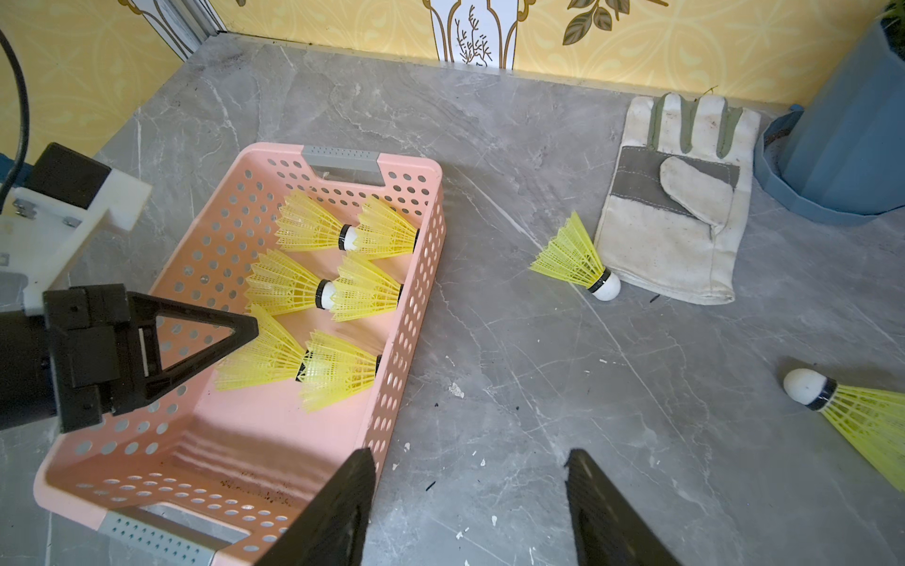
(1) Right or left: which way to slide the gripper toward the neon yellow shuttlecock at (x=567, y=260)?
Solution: Right
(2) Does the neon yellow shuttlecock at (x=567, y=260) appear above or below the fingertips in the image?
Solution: Above
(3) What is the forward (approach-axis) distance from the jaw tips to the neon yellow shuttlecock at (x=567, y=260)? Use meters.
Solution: 0.201 m
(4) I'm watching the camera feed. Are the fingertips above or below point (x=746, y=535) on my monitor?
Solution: Above
